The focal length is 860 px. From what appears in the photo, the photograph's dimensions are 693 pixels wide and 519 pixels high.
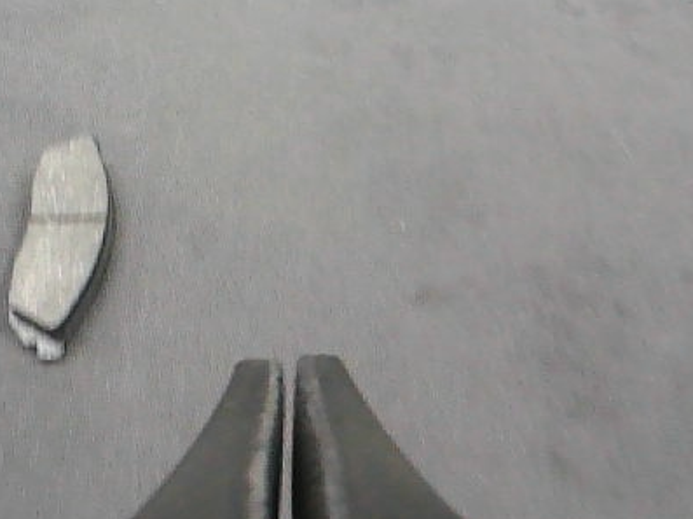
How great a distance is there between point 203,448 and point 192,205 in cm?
30.5

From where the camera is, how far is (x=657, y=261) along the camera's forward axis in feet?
1.291

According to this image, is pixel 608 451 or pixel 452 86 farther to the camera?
pixel 452 86

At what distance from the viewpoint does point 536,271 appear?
1.259 feet

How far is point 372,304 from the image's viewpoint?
1.197 ft

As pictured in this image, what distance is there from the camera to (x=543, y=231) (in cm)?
39.7

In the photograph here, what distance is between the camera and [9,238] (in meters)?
0.365

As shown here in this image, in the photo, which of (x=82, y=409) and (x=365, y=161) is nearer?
(x=82, y=409)

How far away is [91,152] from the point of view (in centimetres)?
38.4

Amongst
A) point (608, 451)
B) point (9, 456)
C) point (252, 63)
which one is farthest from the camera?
point (252, 63)

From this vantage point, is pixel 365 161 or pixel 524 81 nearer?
pixel 365 161

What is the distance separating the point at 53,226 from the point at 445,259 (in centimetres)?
16.9

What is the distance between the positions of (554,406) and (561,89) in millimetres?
184

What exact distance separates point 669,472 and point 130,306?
0.711 feet

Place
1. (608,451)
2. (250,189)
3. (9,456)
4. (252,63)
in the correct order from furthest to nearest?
(252,63) > (250,189) > (608,451) > (9,456)

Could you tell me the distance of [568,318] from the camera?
1.217ft

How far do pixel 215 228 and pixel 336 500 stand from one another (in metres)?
0.304

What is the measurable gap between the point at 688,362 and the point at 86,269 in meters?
0.247

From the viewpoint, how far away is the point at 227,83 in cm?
43.4

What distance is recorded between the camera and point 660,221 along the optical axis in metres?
0.408

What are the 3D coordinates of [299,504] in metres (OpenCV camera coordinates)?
(-0.006, 0.030, 0.109)

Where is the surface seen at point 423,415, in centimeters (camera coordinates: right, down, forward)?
(2.9, 5.9, 33.9)

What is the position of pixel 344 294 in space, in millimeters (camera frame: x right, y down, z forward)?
(-1, 15, 366)
